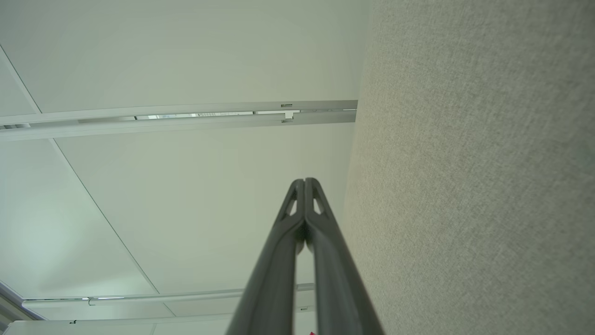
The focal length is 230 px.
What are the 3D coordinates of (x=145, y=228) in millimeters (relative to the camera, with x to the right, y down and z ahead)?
(-594, 243, 887)

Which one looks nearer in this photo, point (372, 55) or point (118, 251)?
point (372, 55)

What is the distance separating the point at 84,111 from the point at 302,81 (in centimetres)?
62.0

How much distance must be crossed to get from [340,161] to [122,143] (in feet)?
2.227

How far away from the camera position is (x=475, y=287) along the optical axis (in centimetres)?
15.1

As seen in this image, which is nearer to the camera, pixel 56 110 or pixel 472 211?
pixel 472 211

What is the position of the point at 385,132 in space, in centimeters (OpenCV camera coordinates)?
(10.4, -4.0, 26.9)

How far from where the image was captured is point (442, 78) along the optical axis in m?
0.172

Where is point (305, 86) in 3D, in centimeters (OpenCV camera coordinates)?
(2.3, -21.9, 62.5)

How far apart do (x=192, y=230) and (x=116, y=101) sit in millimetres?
526

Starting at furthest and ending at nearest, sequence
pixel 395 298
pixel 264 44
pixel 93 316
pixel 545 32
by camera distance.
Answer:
pixel 93 316 > pixel 264 44 > pixel 395 298 > pixel 545 32

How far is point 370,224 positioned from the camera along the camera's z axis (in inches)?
12.71

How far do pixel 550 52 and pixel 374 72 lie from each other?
0.690 feet

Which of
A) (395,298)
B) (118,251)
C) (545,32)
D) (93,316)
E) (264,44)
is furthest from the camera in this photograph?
(93,316)

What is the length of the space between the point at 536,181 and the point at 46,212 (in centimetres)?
129.3

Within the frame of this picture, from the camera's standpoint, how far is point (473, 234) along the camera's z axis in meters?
0.150

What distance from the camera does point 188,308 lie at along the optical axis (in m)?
1.236

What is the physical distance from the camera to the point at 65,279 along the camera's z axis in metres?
1.064

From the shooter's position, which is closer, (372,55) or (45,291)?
(372,55)

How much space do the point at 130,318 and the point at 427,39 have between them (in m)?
1.813

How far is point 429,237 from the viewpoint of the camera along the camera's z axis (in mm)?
194

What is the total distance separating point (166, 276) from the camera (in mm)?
1064

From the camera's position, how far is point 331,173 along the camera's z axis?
787 mm
